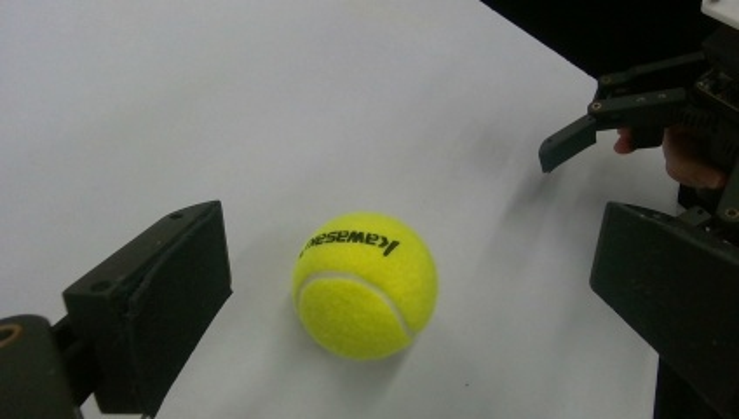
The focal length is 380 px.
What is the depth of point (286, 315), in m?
0.192
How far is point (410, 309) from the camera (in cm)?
15.1
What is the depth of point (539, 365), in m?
0.220
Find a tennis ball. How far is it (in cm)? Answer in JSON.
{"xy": [365, 285], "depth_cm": 14.6}
